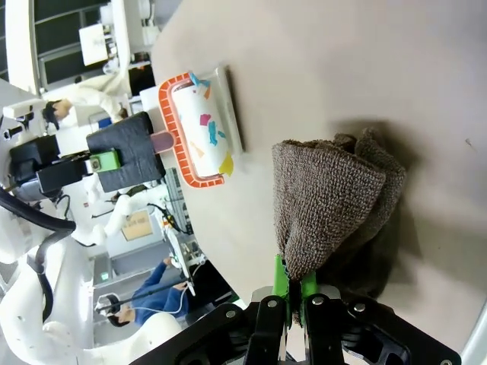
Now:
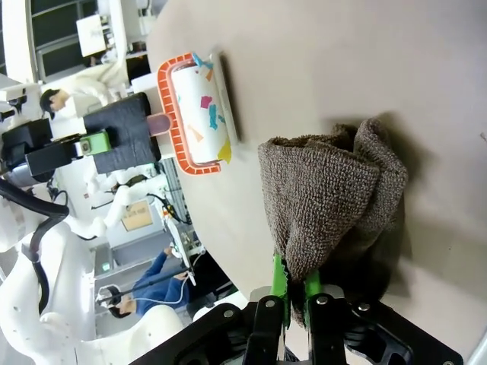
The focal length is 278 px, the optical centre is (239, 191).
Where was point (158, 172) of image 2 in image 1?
[159, 183]
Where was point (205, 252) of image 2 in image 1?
[206, 261]
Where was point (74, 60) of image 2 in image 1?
[77, 68]
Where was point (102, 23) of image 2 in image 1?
[104, 33]
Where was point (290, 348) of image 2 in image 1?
[290, 354]
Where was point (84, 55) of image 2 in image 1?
[86, 64]
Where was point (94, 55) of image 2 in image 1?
[96, 64]
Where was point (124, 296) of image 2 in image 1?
[123, 305]
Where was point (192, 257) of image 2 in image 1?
[192, 267]
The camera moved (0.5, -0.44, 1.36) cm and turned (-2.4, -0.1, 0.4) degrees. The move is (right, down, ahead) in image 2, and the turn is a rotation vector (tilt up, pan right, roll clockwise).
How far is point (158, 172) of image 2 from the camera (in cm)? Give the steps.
In image 1: (159, 183)
Lens distortion: small
With the camera's turn undone = (159, 183) rotated by (2.4, 0.1, -0.4) degrees = (159, 172)
Shift in x = 159 - 158 = 1 px, too small to triangulate
Depth ~ 218.5 cm
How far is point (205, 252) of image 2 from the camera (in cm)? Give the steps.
In image 1: (206, 261)
Lens distortion: small
With the camera's turn undone = (206, 261) rotated by (2.4, 0.1, -0.4) degrees = (207, 249)
Shift in y = 249 - 252 = -3 px, too small to triangulate
Depth ~ 222.9 cm
